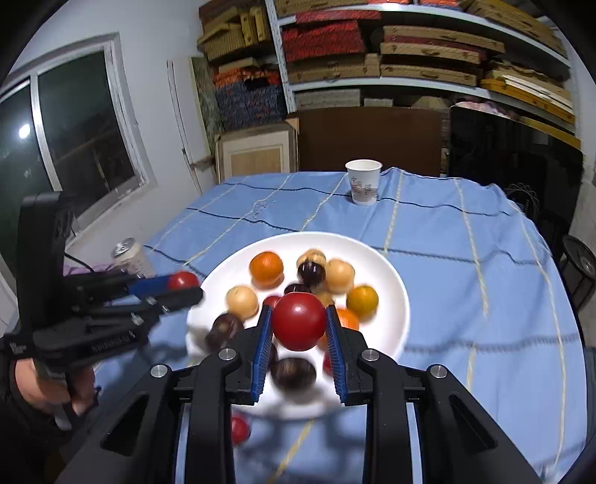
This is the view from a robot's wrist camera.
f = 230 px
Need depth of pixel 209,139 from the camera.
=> About 57.1 inches.
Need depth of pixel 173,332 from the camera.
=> About 10.8 inches.
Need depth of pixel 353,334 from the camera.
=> About 3.7 inches.
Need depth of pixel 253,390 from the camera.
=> About 2.6 inches.
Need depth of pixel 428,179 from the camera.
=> About 20.2 inches.
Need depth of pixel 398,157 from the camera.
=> About 42.8 inches.
